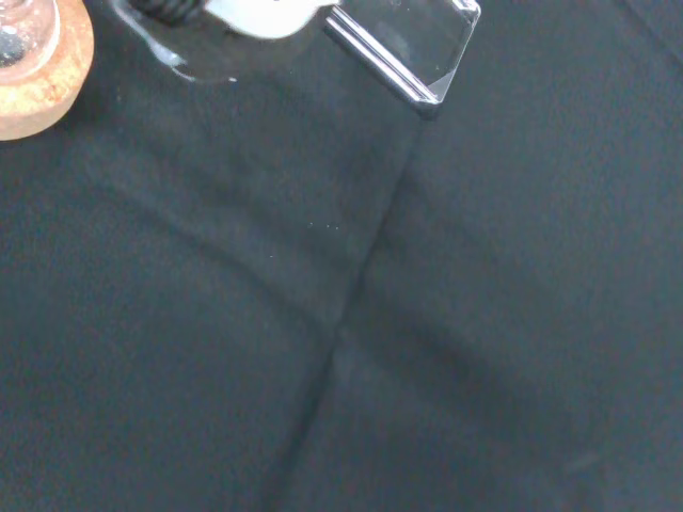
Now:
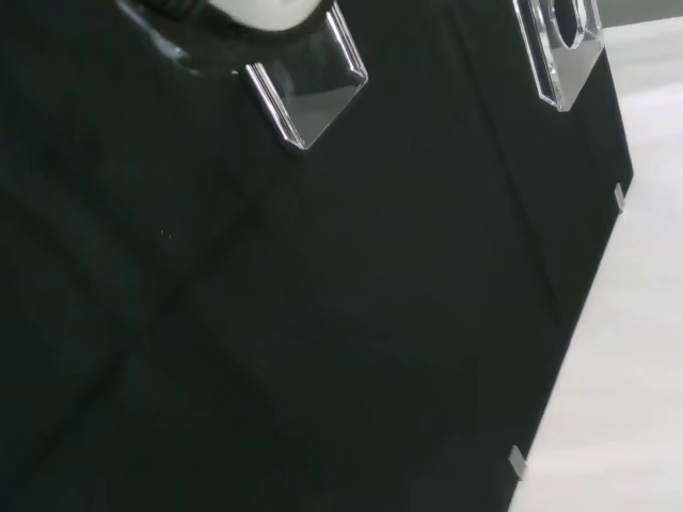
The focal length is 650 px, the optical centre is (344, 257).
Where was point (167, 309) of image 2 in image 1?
[356, 299]
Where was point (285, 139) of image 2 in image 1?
[416, 100]
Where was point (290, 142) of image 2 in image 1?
[423, 101]
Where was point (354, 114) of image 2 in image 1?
[479, 52]
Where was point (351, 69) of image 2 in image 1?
[460, 8]
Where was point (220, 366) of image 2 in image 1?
[427, 343]
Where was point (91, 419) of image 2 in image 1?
[321, 422]
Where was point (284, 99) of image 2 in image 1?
[402, 60]
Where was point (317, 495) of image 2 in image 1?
[577, 456]
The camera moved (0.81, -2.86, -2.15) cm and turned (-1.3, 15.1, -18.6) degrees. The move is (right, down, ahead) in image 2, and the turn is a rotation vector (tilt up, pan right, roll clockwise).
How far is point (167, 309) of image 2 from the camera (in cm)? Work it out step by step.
Match in image 1: (356, 299)
Lens distortion: small
Corrected for the turn = (356, 299) rotated by (1.3, -15.1, 18.6) degrees = (172, 259)
Disparity in y = 259 − 309 = -50 px
Pixels from centre = 259 − 257 = 2 px
Depth = (focal length × move down − pixels from centre × move ahead) ÷ disparity = (650 × (-2.86) − 2 × (-2.15)) ÷ (-50) = (-1859 − (-4.3)) ÷ (-50) = -1854.7 ÷ (-50) = 37.1 cm
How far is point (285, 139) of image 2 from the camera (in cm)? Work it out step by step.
Match in image 1: (416, 100)
Lens distortion: small
Corrected for the turn = (416, 100) rotated by (1.3, -15.1, 18.6) degrees = (296, 89)
Disparity in y = 89 − 139 = -50 px
Pixels from centre = 89 − 257 = -168 px
Depth = (focal length × move down − pixels from centre × move ahead) ÷ disparity = (650 × (-2.86) − (-168) × (-2.15)) ÷ (-50) = (-1859 − 361.2) ÷ (-50) = -2220.2 ÷ (-50) = 44.4 cm
